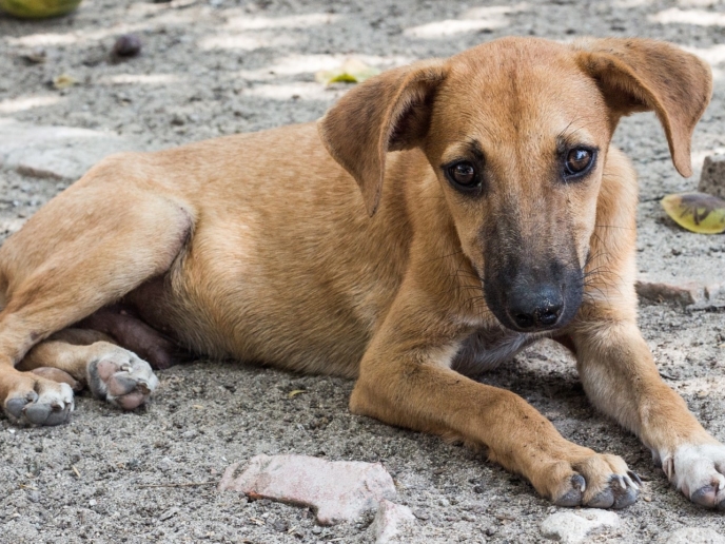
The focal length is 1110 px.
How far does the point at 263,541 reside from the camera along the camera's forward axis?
10.6ft

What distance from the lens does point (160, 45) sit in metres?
8.36

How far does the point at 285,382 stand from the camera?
4.54 meters

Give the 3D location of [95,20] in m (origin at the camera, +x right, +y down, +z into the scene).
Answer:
(-2.12, -2.00, 8.93)

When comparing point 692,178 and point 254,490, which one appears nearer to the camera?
point 254,490

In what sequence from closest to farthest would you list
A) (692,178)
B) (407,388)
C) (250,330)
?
(407,388) < (250,330) < (692,178)

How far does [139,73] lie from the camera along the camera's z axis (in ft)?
26.1

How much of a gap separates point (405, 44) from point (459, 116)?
4355mm

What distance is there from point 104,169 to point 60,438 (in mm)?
1496

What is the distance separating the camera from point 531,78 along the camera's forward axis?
3.59 meters

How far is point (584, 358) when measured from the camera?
4.08m

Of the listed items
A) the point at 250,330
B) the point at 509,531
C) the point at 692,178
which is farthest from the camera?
the point at 692,178

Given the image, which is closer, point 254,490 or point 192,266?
point 254,490

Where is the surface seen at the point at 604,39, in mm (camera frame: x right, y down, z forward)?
(853, -820, 3904)

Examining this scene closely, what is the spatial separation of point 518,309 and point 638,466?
0.73m

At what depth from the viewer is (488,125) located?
352 centimetres

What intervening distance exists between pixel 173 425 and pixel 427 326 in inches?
39.4

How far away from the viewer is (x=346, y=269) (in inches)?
179

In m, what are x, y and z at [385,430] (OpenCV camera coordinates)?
(0.08, 0.57, 3.97)

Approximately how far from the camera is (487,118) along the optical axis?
3536 millimetres

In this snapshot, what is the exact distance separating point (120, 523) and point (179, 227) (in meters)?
1.65

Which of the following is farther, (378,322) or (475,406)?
(378,322)

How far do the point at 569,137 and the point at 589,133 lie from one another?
10cm
